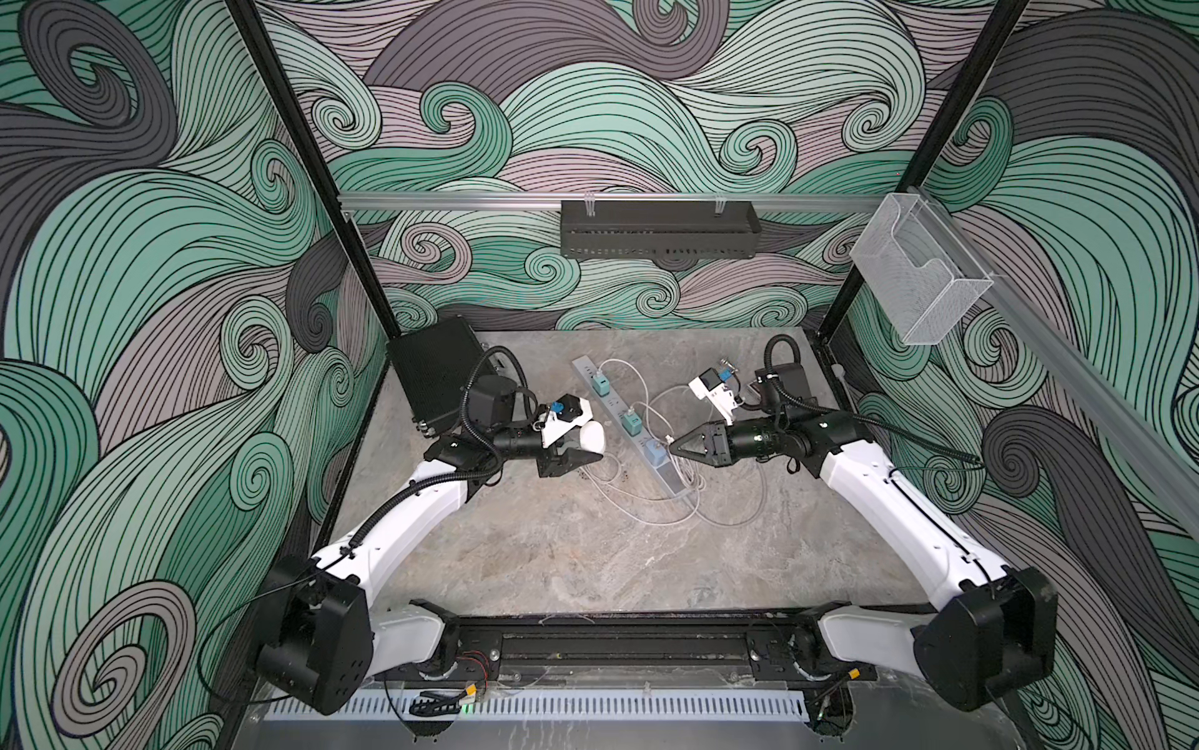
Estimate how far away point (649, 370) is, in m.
1.17
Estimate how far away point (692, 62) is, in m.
0.80
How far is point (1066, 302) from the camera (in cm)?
65.2
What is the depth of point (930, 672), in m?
0.45
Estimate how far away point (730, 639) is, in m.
0.78
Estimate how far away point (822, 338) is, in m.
1.27
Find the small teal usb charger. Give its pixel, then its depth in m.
(602, 387), 1.035 m
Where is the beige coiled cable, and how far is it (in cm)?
(690, 523), 89.9 cm
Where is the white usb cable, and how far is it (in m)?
(699, 495), 0.930 m
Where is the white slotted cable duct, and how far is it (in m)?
(461, 706), 0.708 m
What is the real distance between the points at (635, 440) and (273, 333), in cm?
71.7
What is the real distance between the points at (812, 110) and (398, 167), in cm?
81.9
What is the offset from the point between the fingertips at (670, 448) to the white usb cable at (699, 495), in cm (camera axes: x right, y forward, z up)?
9.3, 19.3, -13.0
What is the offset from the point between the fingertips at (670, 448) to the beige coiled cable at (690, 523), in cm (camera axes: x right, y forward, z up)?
6.8, 16.3, -17.7
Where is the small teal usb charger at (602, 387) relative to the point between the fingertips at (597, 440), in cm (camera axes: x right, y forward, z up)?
1.5, 27.7, 7.8
